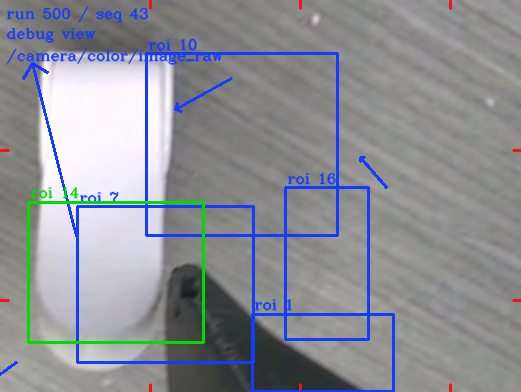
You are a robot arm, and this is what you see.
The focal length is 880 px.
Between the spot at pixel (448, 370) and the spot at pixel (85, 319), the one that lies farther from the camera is the spot at pixel (448, 370).
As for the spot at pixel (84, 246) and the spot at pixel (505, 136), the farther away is the spot at pixel (505, 136).
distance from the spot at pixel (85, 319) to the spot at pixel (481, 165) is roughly 11.0 centimeters
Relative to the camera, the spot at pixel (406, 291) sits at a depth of 22.2 centimeters.
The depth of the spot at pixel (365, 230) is 21.6 centimeters.
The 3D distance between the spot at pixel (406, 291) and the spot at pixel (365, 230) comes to 1.8 centimeters.
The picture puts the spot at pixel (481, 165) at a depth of 21.7 centimeters.
